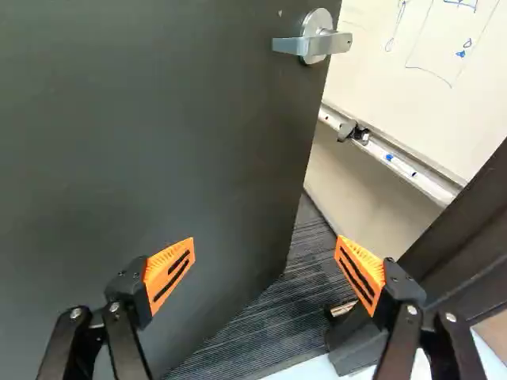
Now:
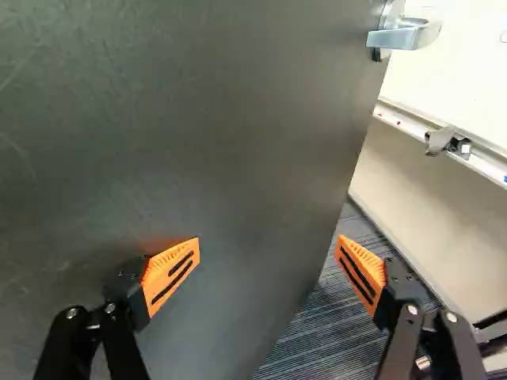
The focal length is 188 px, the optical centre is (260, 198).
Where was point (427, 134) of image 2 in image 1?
[340, 125]
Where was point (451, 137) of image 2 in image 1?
[354, 127]
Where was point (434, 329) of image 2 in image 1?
on the gripper
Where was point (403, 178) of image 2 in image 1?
[339, 167]
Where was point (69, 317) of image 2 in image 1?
on the gripper
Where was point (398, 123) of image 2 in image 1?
[326, 118]
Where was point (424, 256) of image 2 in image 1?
[354, 232]
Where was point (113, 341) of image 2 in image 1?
on the gripper
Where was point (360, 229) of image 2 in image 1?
[309, 214]
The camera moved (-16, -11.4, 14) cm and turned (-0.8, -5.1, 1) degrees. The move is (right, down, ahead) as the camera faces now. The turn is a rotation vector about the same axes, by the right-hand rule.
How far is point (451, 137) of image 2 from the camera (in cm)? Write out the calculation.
Same point in image 1: (354, 127)
Lens distortion: too large to triangulate
Depth ~ 56.8 cm
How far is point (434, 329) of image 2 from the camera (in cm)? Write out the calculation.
Same point in image 1: it moves with the camera, so can't triangulate
Depth ~ 9.5 cm
